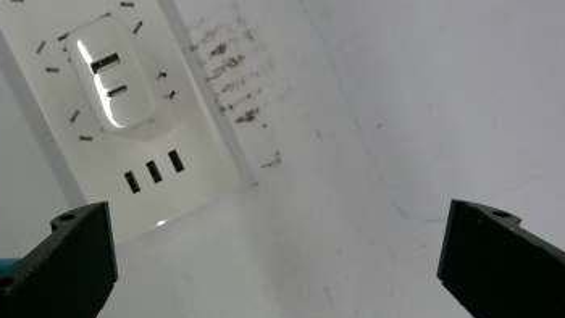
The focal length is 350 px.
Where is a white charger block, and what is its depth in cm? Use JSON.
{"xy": [97, 52], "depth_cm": 14.6}
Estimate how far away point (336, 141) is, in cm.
22.6
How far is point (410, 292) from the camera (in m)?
0.234
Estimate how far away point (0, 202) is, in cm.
23.2
